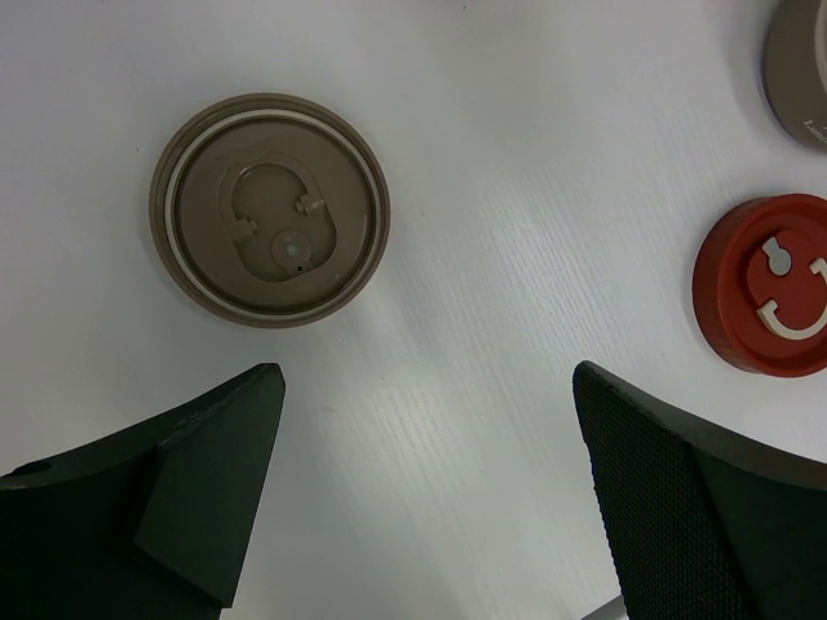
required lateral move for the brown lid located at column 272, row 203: left
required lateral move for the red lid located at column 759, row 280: right
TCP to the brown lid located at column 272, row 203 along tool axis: 5.1in
